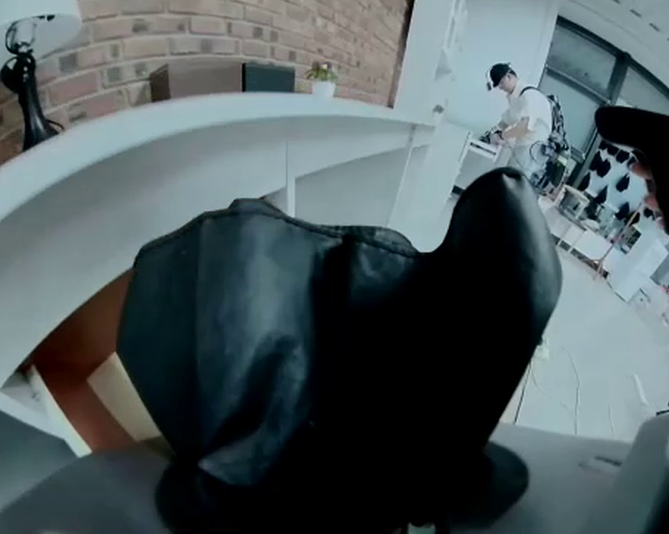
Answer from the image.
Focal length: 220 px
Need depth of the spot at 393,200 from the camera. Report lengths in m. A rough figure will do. 0.70 metres
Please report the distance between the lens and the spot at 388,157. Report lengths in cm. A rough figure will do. 63 centimetres
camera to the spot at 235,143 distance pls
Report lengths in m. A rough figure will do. 0.16 metres
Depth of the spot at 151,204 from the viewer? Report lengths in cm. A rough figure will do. 13 centimetres
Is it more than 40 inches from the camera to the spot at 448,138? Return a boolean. True
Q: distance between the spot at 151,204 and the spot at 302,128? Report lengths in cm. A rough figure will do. 17 centimetres
